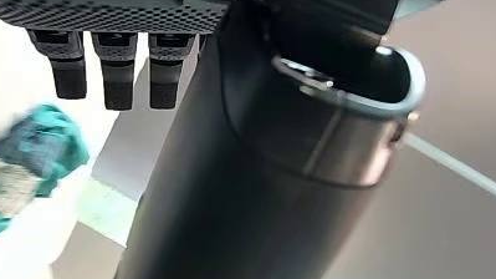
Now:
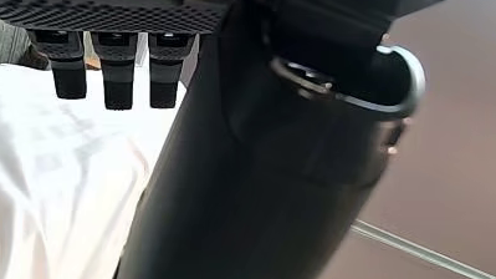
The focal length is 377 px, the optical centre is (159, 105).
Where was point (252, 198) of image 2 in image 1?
on the gripper
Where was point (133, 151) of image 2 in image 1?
out of view
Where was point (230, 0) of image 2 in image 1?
on the gripper
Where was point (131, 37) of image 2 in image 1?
on the gripper
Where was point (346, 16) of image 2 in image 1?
on the gripper
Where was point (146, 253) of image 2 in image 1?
on the gripper
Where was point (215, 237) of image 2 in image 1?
on the gripper
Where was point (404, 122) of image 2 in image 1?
on the gripper
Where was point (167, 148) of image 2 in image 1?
on the gripper
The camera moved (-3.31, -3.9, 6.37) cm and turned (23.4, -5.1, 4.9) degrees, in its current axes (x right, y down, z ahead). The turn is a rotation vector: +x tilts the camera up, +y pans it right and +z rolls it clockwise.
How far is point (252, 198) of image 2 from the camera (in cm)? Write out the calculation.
Match in image 1: it moves with the camera, so can't triangulate
Estimated depth ≈ 5.8 cm
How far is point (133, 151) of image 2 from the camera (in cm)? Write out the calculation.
Match in image 1: out of view, so can't triangulate
Estimated depth ≈ 50.6 cm
